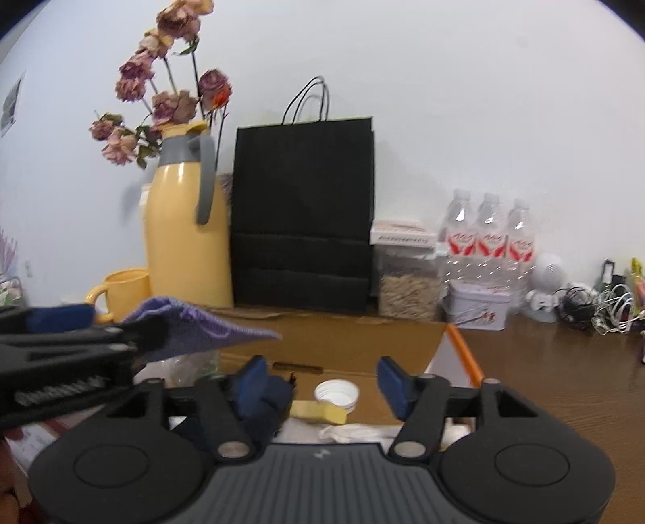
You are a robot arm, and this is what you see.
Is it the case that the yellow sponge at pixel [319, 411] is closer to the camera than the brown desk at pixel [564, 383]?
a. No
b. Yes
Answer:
b. Yes
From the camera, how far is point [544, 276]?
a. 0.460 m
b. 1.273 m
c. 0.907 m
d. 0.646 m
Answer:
a. 0.460 m
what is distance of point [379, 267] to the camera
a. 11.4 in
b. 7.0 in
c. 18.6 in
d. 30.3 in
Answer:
c. 18.6 in
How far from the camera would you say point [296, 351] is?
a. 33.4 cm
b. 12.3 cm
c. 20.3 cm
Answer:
a. 33.4 cm
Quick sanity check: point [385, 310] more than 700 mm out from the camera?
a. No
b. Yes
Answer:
a. No
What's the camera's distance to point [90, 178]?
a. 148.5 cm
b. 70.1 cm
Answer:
b. 70.1 cm
